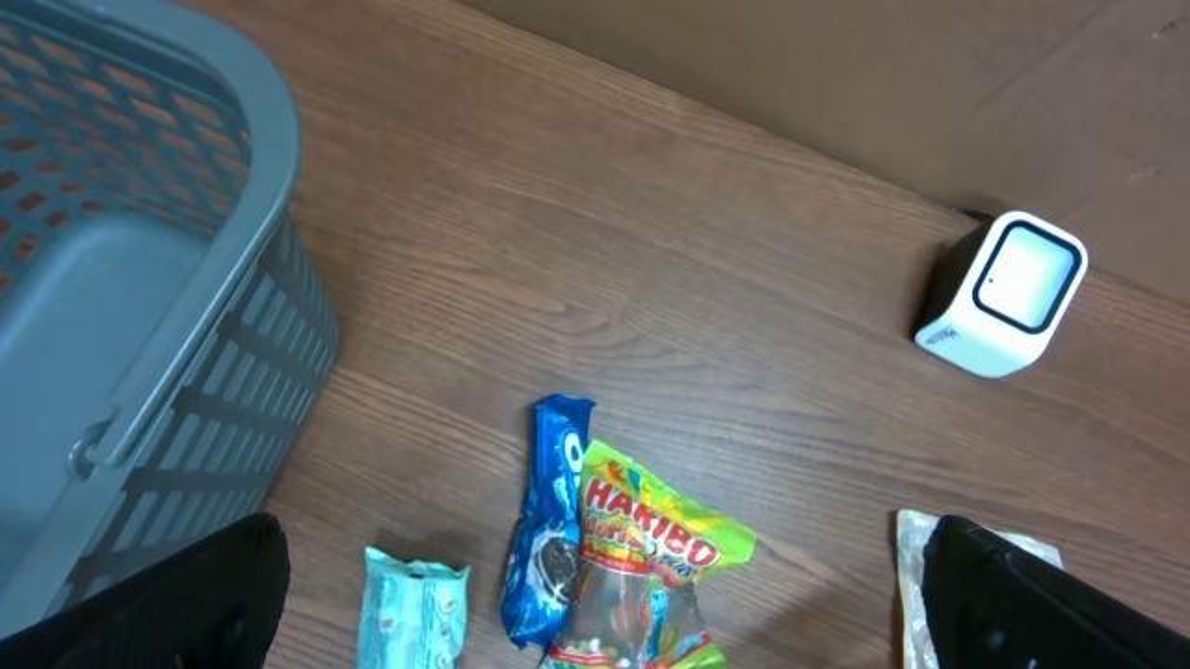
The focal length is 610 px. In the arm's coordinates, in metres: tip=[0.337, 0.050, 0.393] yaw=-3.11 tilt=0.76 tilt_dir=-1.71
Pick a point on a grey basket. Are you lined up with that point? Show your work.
Grey basket: pixel (171, 335)
Going straight down, the gripper lands at: (515, 524)
Error right in the picture ≈ -0.137 m
Error up in the picture ≈ 0.068 m
Picture right, in the arm's axes = (cos(yaw), sin(yaw)) = (cos(-3.11), sin(-3.11)) = (-1.000, -0.032)
Picture up, in the arm's axes = (-sin(yaw), cos(yaw)) = (0.032, -1.000)
Move = error right × picture right + error up × picture up = -0.137 × (-1.000, -0.032) + 0.068 × (0.032, -1.000) = (0.139, -0.064) m
Target = tip + move = (0.337, 0.050) + (0.139, -0.064) = (0.476, -0.014) m
Length of the move = √(0.139² + (-0.064)²) = 0.153 m
Lined up (within 0.02 m)? 0.153 ≥ 0.02, so no
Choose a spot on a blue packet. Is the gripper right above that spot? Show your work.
Blue packet: pixel (543, 560)
Going straight down, the gripper lands at: (515, 524)
Error right in the picture ≈ 0.021 m
Error up in the picture ≈ -0.025 m
Picture right, in the arm's axes = (cos(yaw), sin(yaw)) = (cos(-3.11), sin(-3.11)) = (-1.000, -0.032)
Picture up, in the arm's axes = (-sin(yaw), cos(yaw)) = (0.032, -1.000)
Move = error right × picture right + error up × picture up = 0.021 × (-1.000, -0.032) + (-0.025) × (0.032, -1.000) = (-0.022, 0.024) m
Target = tip + move = (0.337, 0.050) + (-0.022, 0.024) = (0.315, 0.074) m
Length of the move = √((-0.022)² + 0.024²) = 0.033 m
Lined up (within 0.02 m)? 0.033 ≥ 0.02, so no
